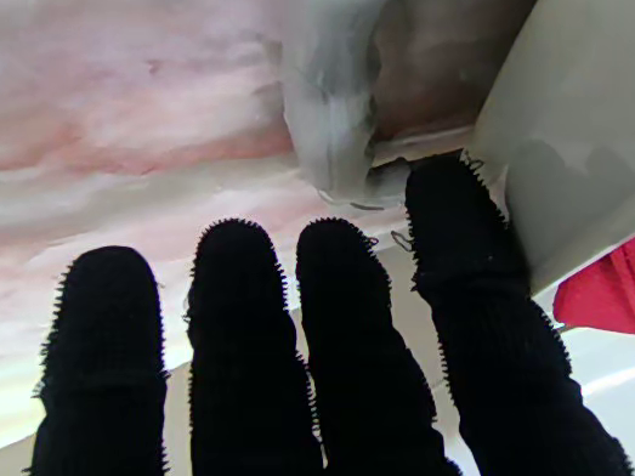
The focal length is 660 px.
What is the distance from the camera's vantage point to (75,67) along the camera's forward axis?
5.28 inches

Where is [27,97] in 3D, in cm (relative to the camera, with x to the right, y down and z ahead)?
(-5.7, -2.8, 13.9)

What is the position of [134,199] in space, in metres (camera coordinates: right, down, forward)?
(-0.050, -0.011, 0.195)

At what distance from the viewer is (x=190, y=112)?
0.524ft

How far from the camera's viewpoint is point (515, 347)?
4.00 inches

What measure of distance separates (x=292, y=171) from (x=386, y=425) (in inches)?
4.62

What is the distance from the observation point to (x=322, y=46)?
12.5 cm

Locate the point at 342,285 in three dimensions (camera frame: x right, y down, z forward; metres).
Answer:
(0.005, 0.009, 0.122)

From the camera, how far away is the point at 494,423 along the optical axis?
98 millimetres

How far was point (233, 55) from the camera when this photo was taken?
14.3 cm

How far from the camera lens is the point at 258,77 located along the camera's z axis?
0.503 feet

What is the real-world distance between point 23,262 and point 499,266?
0.526 feet

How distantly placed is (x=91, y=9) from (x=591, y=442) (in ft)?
0.359

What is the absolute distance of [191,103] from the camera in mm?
156

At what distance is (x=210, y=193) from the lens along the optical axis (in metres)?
0.205

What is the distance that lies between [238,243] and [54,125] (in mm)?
56
